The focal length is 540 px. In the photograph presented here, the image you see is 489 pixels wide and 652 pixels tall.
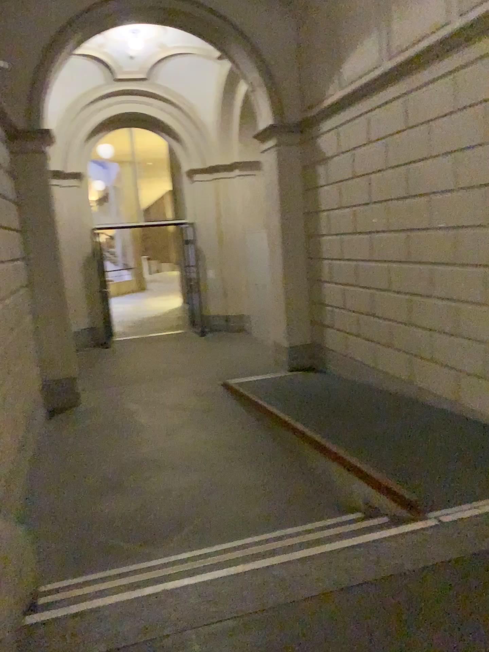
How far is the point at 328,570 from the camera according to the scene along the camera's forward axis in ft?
7.45

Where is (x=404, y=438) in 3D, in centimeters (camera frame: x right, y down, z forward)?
(115, 85, 384)

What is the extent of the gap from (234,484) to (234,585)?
5.99 ft

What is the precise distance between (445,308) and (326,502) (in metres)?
1.89

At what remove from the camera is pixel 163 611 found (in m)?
2.10

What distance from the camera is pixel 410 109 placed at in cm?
451

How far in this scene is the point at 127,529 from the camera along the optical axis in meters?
3.47

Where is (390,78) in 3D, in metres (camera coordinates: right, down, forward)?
(1.29, -2.11, 4.75)

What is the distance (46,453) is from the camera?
4820mm

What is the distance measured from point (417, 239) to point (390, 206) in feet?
1.66

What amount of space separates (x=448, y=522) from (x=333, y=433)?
1.58 meters

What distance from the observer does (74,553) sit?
3.26 meters

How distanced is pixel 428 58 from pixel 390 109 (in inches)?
24.0

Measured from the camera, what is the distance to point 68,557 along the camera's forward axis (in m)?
3.21

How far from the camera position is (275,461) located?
4.37 metres

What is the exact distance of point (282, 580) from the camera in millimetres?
2221

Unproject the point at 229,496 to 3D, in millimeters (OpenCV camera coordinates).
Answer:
(-101, 1262, 3836)

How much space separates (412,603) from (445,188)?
3.15 metres
